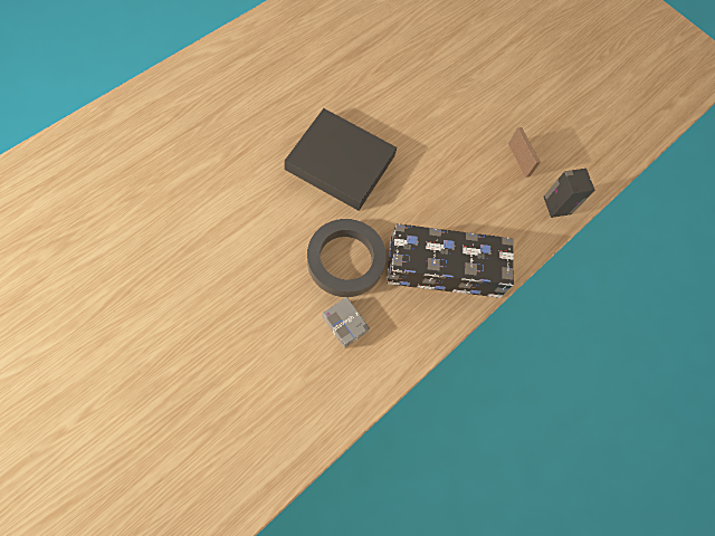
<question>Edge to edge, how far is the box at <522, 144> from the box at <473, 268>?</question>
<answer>approximately 0.143 metres</answer>
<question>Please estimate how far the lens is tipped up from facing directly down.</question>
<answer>approximately 22°</answer>
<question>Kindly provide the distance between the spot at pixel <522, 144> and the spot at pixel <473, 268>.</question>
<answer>approximately 0.243 metres</answer>
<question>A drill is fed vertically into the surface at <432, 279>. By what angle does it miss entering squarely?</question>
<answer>approximately 89°</answer>
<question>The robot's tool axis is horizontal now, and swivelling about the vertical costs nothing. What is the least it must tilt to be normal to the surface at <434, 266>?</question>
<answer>approximately 90°</answer>
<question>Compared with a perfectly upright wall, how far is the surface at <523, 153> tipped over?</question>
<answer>approximately 1°</answer>
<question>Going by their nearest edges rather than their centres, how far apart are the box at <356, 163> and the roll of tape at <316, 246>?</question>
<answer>approximately 0.027 metres</answer>
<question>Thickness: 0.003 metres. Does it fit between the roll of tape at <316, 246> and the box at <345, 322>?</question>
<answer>yes</answer>
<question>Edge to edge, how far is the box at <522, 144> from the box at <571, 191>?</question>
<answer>approximately 0.039 metres</answer>
